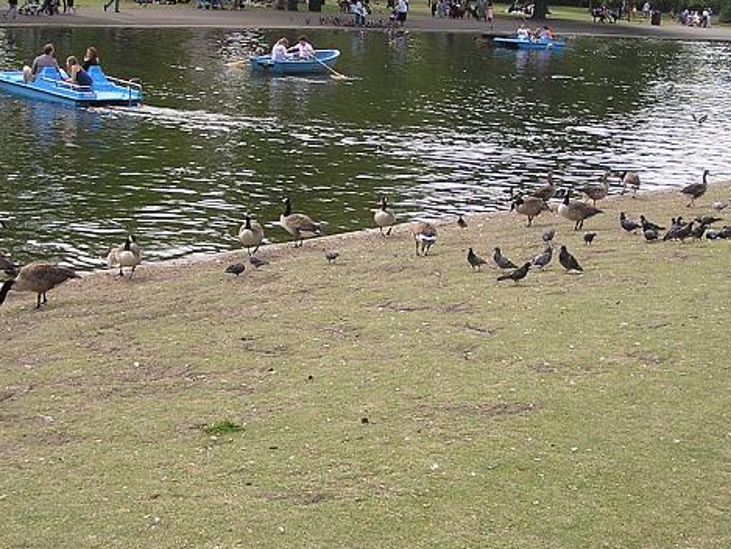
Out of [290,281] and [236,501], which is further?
[290,281]

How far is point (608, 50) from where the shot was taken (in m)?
72.4

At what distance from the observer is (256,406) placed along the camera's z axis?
32.4ft

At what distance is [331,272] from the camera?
16.4 metres

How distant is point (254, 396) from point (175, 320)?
12.0 ft

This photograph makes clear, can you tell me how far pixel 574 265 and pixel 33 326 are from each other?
21.8 feet

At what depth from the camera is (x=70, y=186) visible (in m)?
23.4

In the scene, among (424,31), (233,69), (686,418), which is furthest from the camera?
(424,31)

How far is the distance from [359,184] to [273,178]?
181cm

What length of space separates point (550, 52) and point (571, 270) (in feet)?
175

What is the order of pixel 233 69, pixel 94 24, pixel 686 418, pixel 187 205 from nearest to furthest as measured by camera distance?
1. pixel 686 418
2. pixel 187 205
3. pixel 233 69
4. pixel 94 24

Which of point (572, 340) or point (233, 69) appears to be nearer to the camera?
point (572, 340)

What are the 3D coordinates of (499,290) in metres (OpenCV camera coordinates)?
(1.59, 0.19, 14.47)

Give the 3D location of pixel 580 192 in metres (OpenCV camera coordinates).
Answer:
(4.17, -1.59, 23.59)

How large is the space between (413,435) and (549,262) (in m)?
7.51

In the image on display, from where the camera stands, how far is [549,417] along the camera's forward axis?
9.25 m

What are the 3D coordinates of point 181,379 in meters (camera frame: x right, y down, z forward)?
(-1.65, 0.94, 10.96)

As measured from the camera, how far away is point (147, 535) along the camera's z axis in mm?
7257

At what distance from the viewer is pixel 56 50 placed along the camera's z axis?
154 ft

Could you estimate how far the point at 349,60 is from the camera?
52.3 metres

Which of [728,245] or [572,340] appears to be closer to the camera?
[572,340]

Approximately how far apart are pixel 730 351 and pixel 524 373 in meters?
2.04

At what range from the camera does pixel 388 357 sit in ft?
37.0
